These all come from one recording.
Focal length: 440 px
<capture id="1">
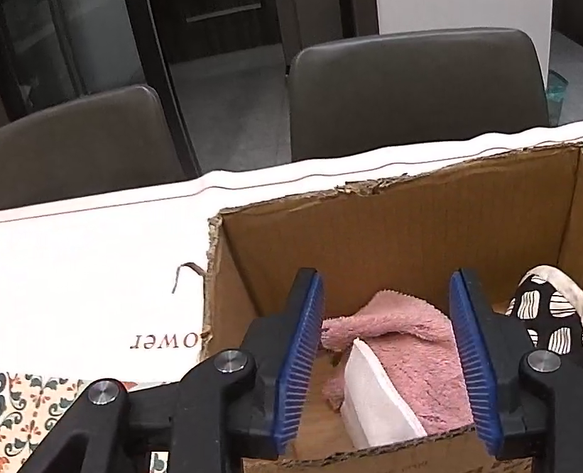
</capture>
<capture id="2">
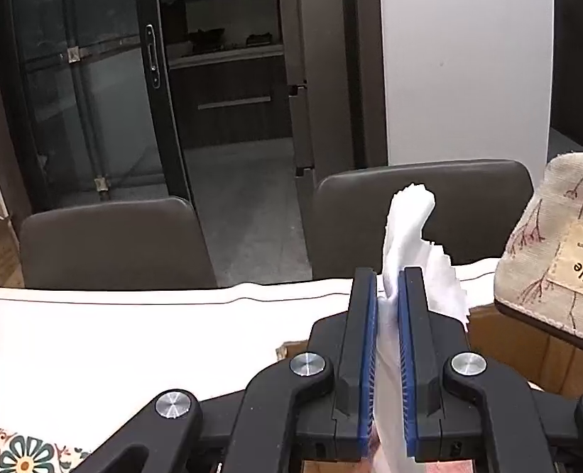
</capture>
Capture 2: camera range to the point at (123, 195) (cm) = 165.7
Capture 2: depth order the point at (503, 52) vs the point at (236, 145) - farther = point at (236, 145)
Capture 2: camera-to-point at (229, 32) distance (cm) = 331.3
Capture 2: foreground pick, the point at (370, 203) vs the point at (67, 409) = point at (67, 409)
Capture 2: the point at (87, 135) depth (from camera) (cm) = 152.6
